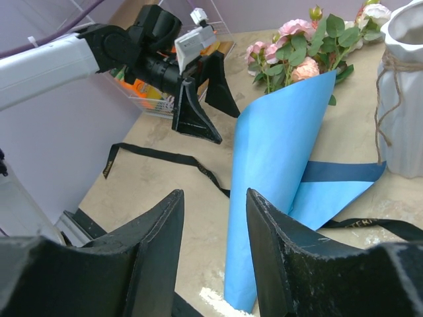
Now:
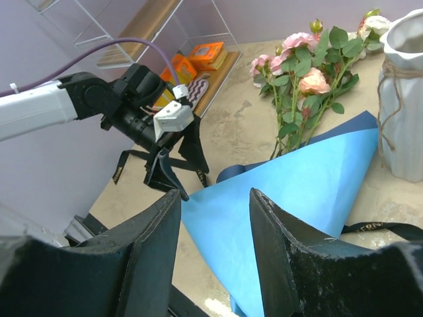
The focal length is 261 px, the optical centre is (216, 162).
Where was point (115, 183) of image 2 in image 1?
[105, 178]
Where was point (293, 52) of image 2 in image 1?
[289, 40]
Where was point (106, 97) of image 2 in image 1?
moved
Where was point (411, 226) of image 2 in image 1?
[406, 224]
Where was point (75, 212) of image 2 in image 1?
[65, 207]
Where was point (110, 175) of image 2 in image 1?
[101, 169]
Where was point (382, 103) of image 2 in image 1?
[380, 97]
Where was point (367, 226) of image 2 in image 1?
[363, 220]
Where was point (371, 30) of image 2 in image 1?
[369, 19]
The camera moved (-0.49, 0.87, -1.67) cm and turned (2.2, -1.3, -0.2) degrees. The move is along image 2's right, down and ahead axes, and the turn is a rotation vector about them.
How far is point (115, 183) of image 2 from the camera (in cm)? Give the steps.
Same point in image 1: (105, 178)
Lens distortion: small
Corrected for the turn = (105, 178) rotated by (-2.2, 1.3, 0.2) degrees = (112, 188)
Disparity in y = 188 - 183 = 5 px, too small to triangulate
Depth by eye ≈ 79.6 cm
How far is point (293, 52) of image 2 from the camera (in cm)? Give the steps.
Same point in image 1: (289, 40)
Lens distortion: small
Corrected for the turn = (289, 40) rotated by (-2.2, 1.3, 0.2) degrees = (295, 52)
Disparity in x = 295 - 293 = 2 px, too small to triangulate
Depth by eye ≈ 57.8 cm
